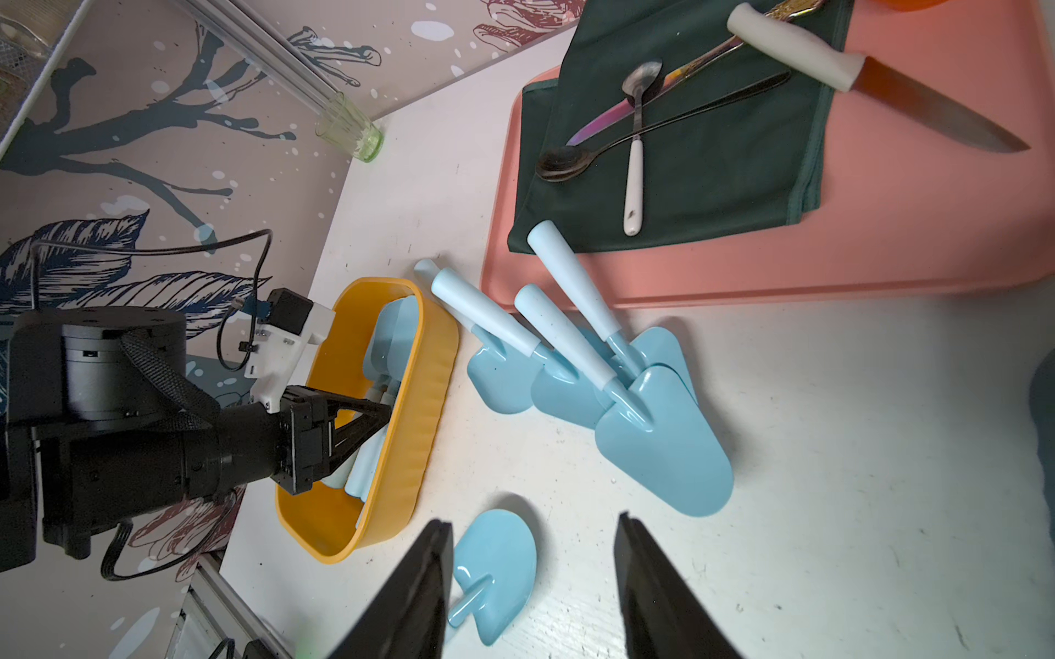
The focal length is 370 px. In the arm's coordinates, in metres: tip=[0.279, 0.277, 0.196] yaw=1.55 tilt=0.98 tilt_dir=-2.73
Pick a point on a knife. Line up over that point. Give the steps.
Knife: pixel (848, 72)
Where the gripper would land: (672, 510)
Error right in the image ≈ 0.146 m
Error up in the image ≈ 0.251 m
Image right, in the arm's axes = (cos(yaw), sin(yaw)) = (cos(1.55), sin(1.55)) = (0.021, 1.000)
Image up, in the arm's axes = (-sin(yaw), cos(yaw)) = (-1.000, 0.021)
Move = error right × image right + error up × image up = 0.146 × (0.021, 1.000) + 0.251 × (-1.000, 0.021) = (-0.248, 0.151) m
Target = tip + move = (0.279, 0.277) + (-0.248, 0.151) = (0.031, 0.428) m
Length of the move = √((-0.248)² + 0.151²) = 0.290 m
Lined up before the move (within 0.02 m)? 0.290 ≥ 0.02, so no
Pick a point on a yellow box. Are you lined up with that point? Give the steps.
Yellow box: pixel (316, 515)
Where the gripper would land: (672, 510)
Error right in the image ≈ -0.345 m
Error up in the image ≈ -0.015 m
Image right, in the arm's axes = (cos(yaw), sin(yaw)) = (cos(1.55), sin(1.55)) = (0.021, 1.000)
Image up, in the arm's axes = (-sin(yaw), cos(yaw)) = (-1.000, 0.021)
Move = error right × image right + error up × image up = -0.345 × (0.021, 1.000) + (-0.015) × (-1.000, 0.021) = (0.008, -0.345) m
Target = tip + move = (0.279, 0.277) + (0.008, -0.345) = (0.287, -0.068) m
Length of the move = √(0.008² + (-0.345)²) = 0.345 m
Lined up (within 0.02 m)? 0.345 ≥ 0.02, so no
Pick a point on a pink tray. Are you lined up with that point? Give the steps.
Pink tray: pixel (936, 213)
Where the gripper would land: (672, 510)
Error right in the image ≈ 0.163 m
Error up in the image ≈ 0.149 m
Image right, in the arm's axes = (cos(yaw), sin(yaw)) = (cos(1.55), sin(1.55)) = (0.021, 1.000)
Image up, in the arm's axes = (-sin(yaw), cos(yaw)) = (-1.000, 0.021)
Move = error right × image right + error up × image up = 0.163 × (0.021, 1.000) + 0.149 × (-1.000, 0.021) = (-0.146, 0.166) m
Target = tip + move = (0.279, 0.277) + (-0.146, 0.166) = (0.133, 0.443) m
Length of the move = √((-0.146)² + 0.166²) = 0.221 m
Lined up (within 0.02 m)? 0.221 ≥ 0.02, so no
